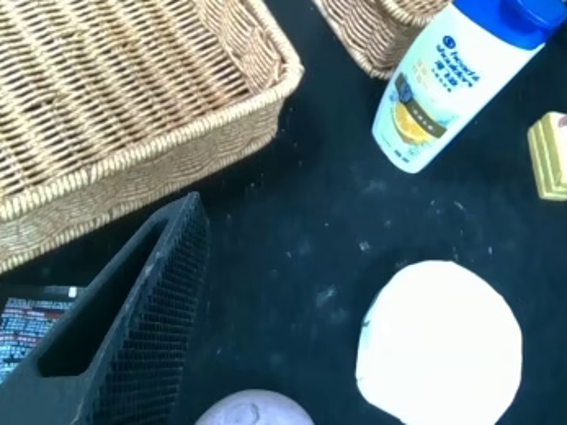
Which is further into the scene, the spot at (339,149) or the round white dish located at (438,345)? the spot at (339,149)
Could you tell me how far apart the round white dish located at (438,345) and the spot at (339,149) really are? approx. 15.8cm
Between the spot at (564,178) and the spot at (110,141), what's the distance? approx. 32.6cm
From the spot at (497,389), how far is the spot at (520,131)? approx. 23.3cm
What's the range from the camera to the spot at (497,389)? approx. 30.0cm
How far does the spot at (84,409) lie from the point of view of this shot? approx. 7.5cm
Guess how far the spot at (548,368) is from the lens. approx. 35.3cm
